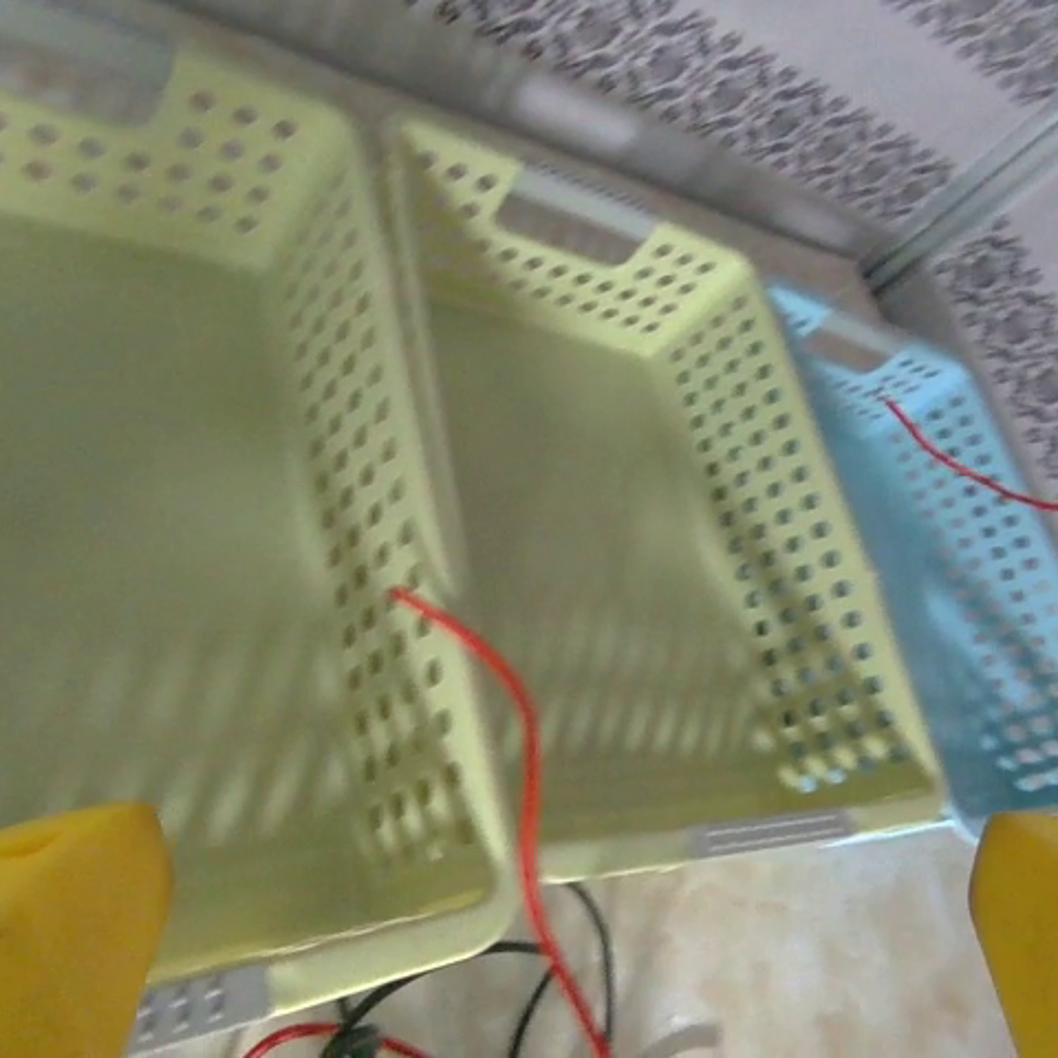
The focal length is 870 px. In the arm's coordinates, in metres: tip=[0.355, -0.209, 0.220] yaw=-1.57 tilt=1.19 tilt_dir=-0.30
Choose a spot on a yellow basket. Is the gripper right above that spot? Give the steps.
Yellow basket: at (673, 578)
Spot straight below the gripper: (221, 989)
Gap right in the picture ≈ 0.195 m
Gap up in the picture ≈ 0.210 m
Picture right, in the arm's axes = (cos(yaw), sin(yaw)) = (cos(-1.57), sin(-1.57)) = (0.001, -1.000)
Picture up, in the arm's axes = (-sin(yaw), cos(yaw)) = (1.000, 0.001)
Move = gap right × picture right + gap up × picture up = 0.195 × (0.001, -1.000) + 0.210 × (1.000, 0.001) = (0.210, -0.195) m
Goal = tip + move = (0.355, -0.209) + (0.210, -0.195) = (0.565, -0.404) m
Distance to move = √(0.210² + (-0.195)²) = 0.287 m
Lined up (within 0.02 m)? 0.287 ≥ 0.02, so no
